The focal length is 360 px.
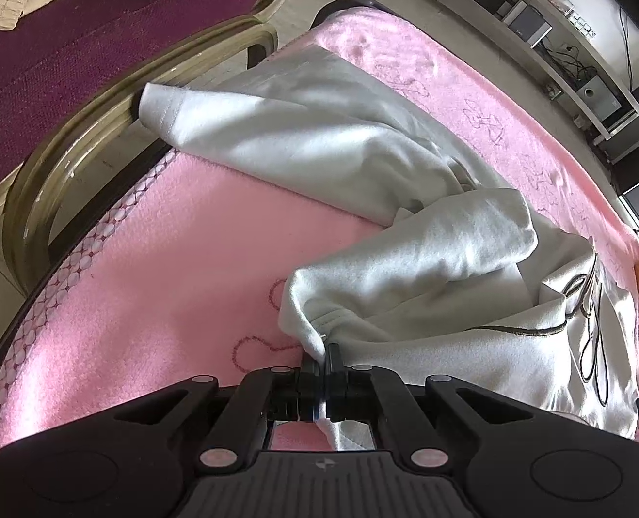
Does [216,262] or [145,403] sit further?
[216,262]

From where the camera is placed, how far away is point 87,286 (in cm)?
14.2

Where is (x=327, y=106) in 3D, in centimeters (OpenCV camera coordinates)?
(0.5, -10.7, 23.8)

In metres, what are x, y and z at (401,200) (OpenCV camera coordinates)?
(0.052, -0.038, 0.227)

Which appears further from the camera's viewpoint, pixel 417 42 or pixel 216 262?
pixel 417 42

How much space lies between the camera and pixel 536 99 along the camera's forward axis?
1.674 metres

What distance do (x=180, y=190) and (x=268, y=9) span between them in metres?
0.241

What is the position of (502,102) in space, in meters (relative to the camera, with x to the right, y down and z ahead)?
(0.242, -0.211, 0.407)

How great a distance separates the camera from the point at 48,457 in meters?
0.048

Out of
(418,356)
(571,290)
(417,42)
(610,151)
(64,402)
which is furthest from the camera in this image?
(610,151)

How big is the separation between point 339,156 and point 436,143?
0.319 ft

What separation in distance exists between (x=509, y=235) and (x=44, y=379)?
0.871 ft

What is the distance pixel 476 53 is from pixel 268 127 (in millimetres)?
1908

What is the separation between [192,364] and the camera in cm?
14.9

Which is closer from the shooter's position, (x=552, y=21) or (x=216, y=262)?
(x=216, y=262)

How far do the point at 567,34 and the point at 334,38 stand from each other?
225.6 centimetres

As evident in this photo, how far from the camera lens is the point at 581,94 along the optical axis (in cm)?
163.4

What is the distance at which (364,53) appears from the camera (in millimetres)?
317

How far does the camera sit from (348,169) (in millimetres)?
218

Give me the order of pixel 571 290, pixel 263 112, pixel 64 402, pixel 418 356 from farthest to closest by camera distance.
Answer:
pixel 571 290 > pixel 263 112 > pixel 418 356 > pixel 64 402

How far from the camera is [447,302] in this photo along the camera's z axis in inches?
7.81

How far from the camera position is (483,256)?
0.202m

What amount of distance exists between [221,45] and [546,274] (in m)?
0.307
